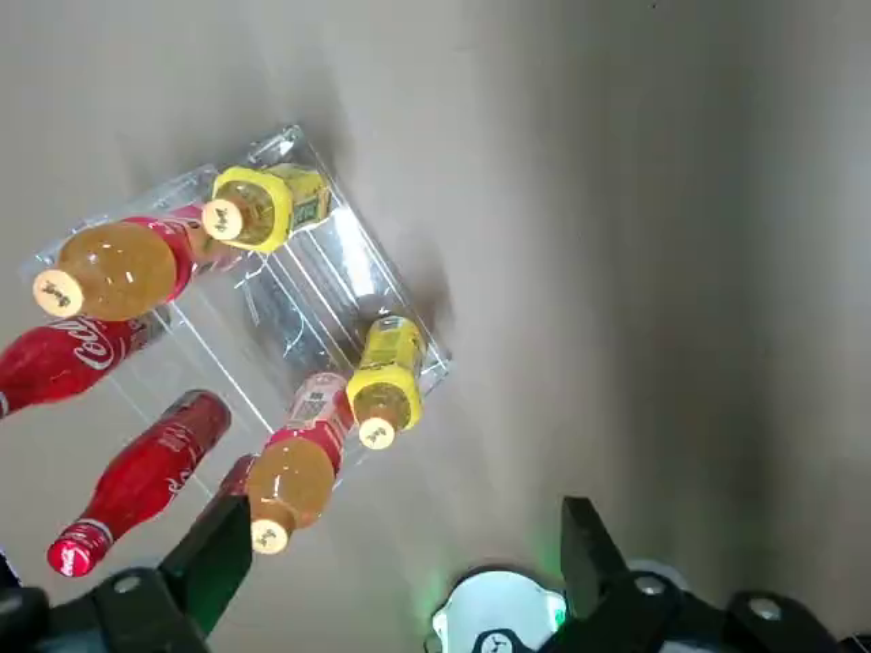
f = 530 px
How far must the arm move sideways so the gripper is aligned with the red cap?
left: 0.209 m
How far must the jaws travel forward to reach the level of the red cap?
approximately 0.147 m
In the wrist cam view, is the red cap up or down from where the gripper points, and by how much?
down: 0.096 m
